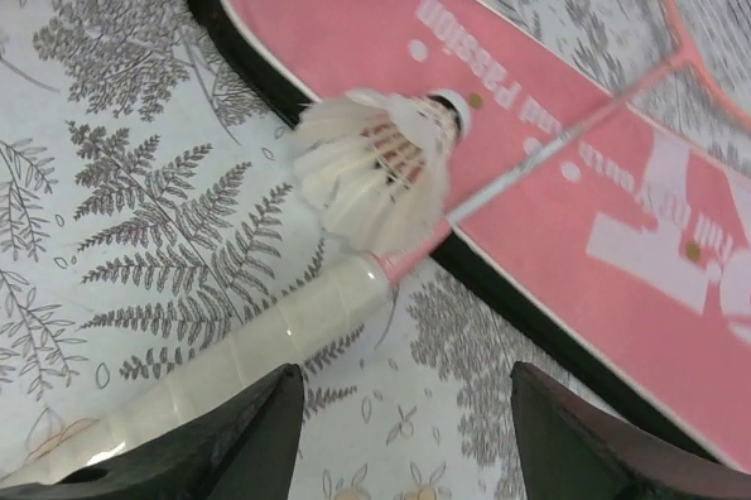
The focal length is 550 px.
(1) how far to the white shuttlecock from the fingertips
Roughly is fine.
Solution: 4 in
